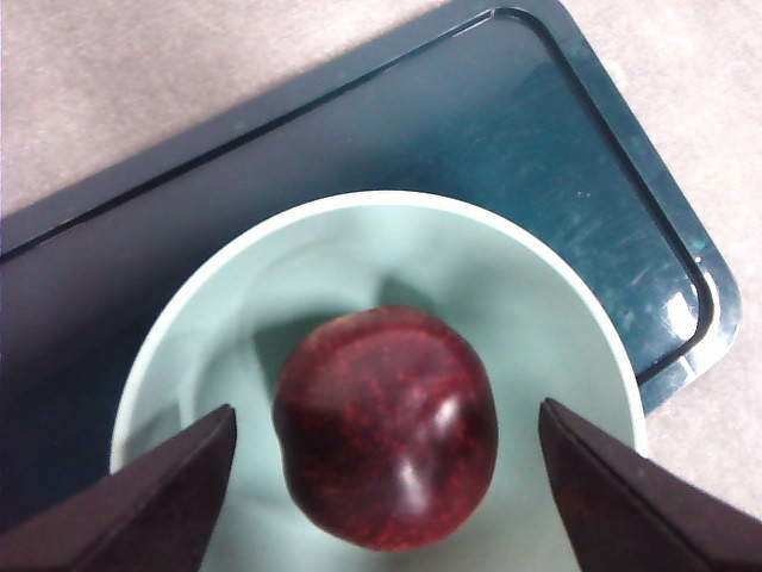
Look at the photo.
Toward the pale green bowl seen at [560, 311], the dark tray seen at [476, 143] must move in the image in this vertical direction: down.
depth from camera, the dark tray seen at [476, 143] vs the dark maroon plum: farther
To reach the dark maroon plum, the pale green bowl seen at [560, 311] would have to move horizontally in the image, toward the left.
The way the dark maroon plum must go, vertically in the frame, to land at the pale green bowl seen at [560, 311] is up.
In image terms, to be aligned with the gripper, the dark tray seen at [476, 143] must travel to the left.
